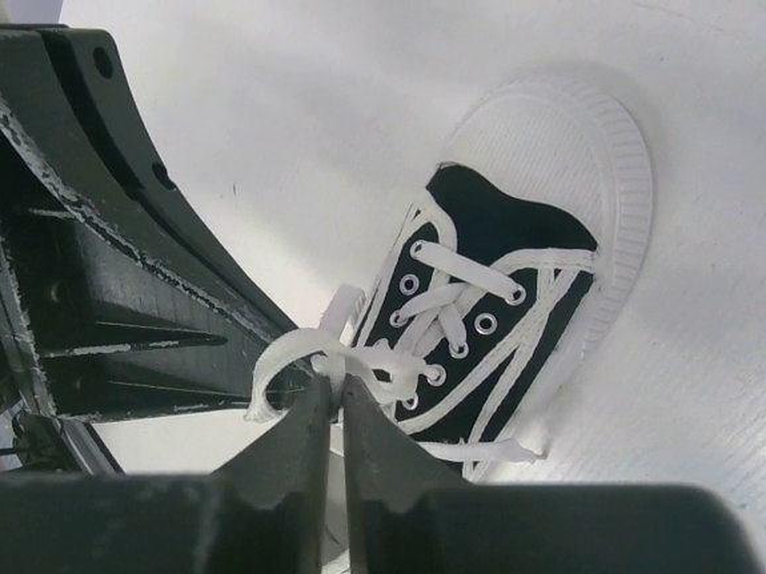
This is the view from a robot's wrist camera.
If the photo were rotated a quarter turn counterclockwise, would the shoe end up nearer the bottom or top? top
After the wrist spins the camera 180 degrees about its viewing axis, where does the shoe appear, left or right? left
